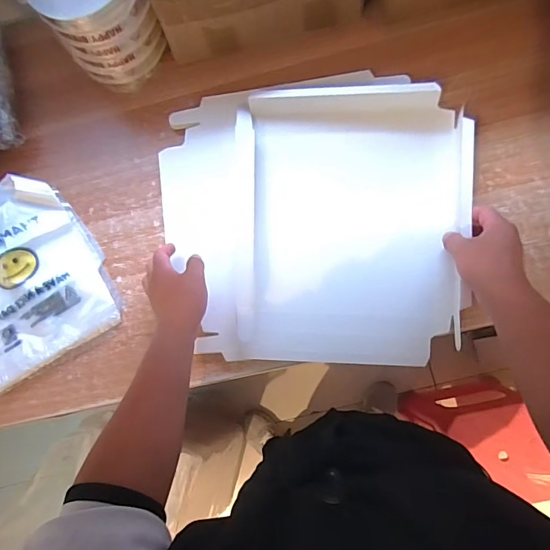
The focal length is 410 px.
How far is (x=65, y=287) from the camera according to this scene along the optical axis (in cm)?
54.9

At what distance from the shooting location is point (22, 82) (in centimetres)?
62.9

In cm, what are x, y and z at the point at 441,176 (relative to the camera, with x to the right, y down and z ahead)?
(20.0, -11.5, 52.8)

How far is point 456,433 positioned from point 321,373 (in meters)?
0.51

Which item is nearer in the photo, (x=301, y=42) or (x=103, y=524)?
(x=103, y=524)

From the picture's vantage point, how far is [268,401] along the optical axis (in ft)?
4.25

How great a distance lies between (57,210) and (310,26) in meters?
0.42

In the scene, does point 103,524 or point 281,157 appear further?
point 281,157

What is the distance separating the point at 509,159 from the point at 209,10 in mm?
406

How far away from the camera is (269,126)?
1.878 feet

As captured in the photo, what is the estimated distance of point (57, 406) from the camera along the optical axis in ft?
1.72

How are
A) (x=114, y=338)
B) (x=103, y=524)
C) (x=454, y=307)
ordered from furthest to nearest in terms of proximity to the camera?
(x=114, y=338) → (x=454, y=307) → (x=103, y=524)

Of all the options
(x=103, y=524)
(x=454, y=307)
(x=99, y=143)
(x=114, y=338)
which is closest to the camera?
(x=103, y=524)

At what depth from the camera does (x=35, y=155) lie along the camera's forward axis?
601 mm

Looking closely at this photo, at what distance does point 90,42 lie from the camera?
545 millimetres

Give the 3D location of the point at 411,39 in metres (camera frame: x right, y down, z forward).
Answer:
(0.181, -0.309, 0.606)

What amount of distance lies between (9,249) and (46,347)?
14.7cm

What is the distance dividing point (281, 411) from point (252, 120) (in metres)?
0.97

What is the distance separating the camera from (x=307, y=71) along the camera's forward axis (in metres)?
0.64

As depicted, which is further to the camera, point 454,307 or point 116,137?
point 116,137

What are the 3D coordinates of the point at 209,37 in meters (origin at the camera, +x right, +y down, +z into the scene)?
(-0.086, -0.303, 0.577)

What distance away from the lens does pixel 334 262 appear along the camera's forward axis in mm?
545

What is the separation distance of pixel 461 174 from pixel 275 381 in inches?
37.99
